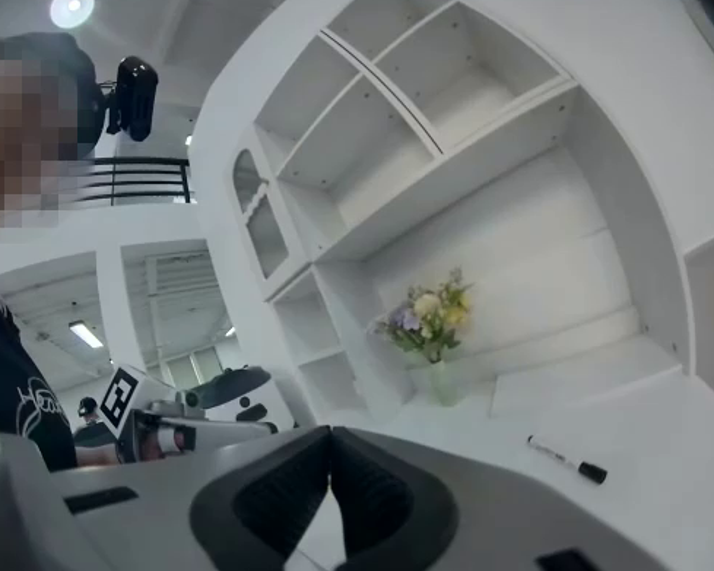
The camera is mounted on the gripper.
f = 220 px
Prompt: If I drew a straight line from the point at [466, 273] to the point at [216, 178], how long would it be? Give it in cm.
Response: about 189.4 cm

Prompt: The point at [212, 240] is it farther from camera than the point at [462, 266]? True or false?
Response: true

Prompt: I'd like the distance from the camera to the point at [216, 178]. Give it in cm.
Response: about 152.2 cm

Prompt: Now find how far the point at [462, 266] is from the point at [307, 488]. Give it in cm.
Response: about 63.1 cm

